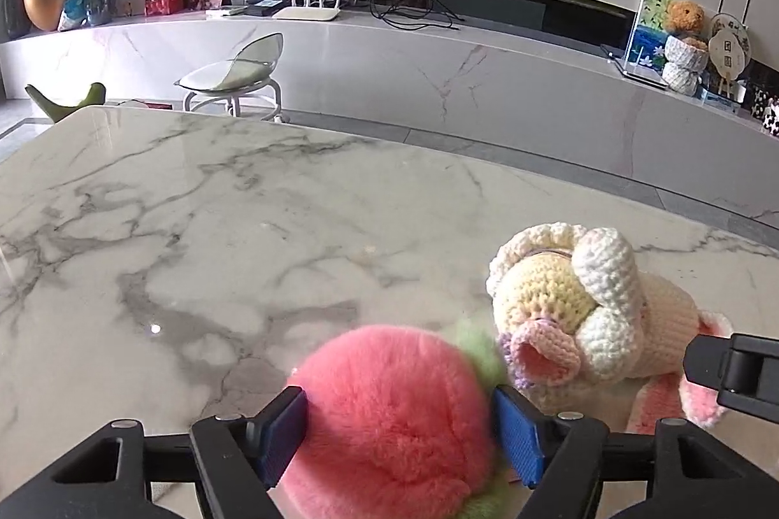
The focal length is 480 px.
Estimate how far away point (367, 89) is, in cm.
138.3
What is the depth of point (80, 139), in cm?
40.3
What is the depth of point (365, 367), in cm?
14.3
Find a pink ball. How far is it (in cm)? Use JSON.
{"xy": [397, 445], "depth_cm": 13.0}
